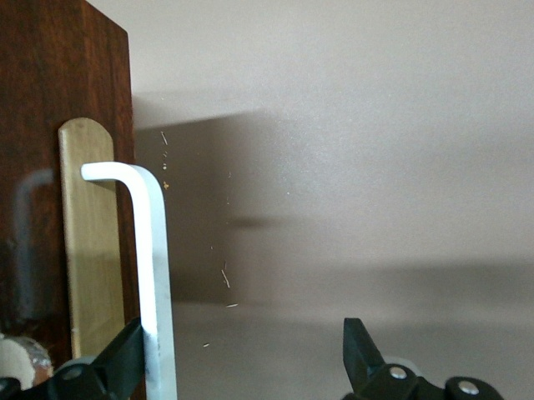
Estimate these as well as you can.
Need the vertical delta between the gripper's pointing axis and the handle bar at (x=154, y=251) in tool coordinates.
Answer: 4.5 centimeters up
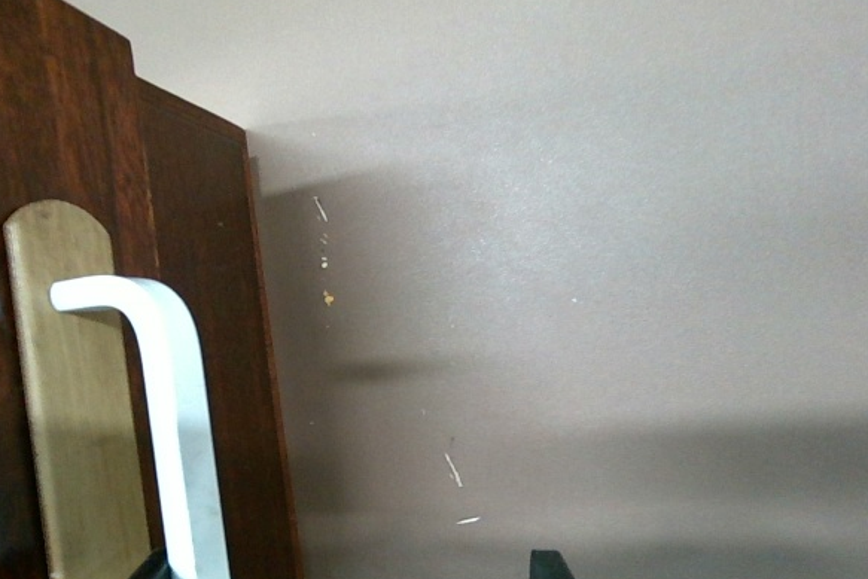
Need the vertical delta between the gripper's pointing axis and the white handle at (x=171, y=460) in tool coordinates.
Answer: 3.9 centimeters up
